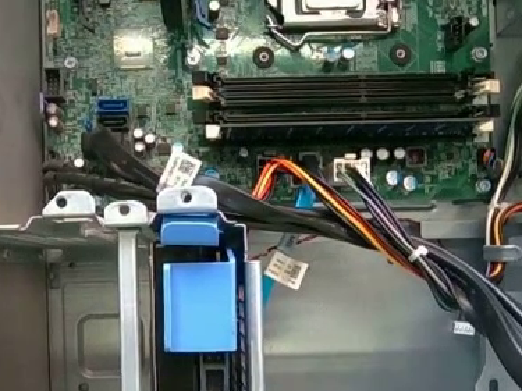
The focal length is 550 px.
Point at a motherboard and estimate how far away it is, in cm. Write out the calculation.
Position in the image: (330, 52)
Opposite edges: (45, 68), (492, 68)
Size in the image = 492 - 45 = 447 px
Physical size ~ 24.5 cm
Distance from the camera = focal length * physical size / size in the image = 550 * 24.5 / 447 = 30.1 cm
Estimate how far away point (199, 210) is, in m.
0.160
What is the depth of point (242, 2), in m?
0.300
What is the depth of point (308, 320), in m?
0.320
